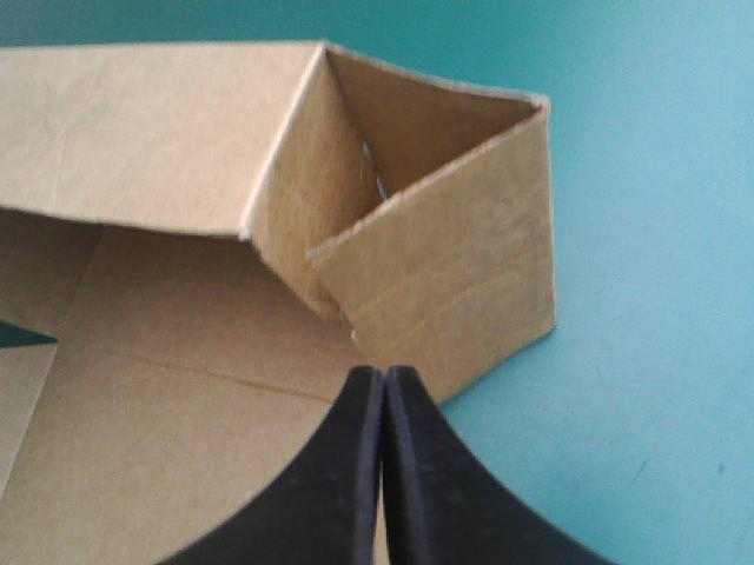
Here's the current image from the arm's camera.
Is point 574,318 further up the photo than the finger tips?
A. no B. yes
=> B.
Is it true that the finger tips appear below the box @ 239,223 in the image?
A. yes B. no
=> A.
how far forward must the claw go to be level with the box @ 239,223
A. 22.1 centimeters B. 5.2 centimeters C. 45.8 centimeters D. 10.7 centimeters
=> D.
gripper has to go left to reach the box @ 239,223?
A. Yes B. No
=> A.
